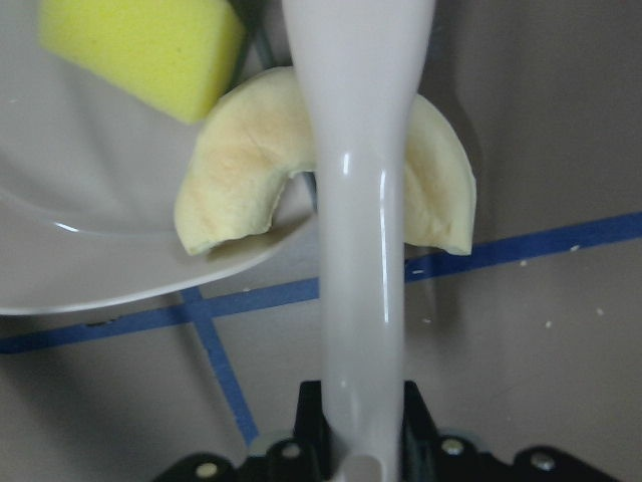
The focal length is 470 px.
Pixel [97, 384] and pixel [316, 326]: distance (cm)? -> About 12.7 centimetres.
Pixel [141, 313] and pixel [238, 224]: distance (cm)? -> About 9.1 centimetres.
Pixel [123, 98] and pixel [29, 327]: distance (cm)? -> About 13.8 centimetres.
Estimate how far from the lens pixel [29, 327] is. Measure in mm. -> About 239 millimetres.
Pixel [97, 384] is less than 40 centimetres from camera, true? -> Yep.
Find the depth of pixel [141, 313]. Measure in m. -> About 0.221 metres.
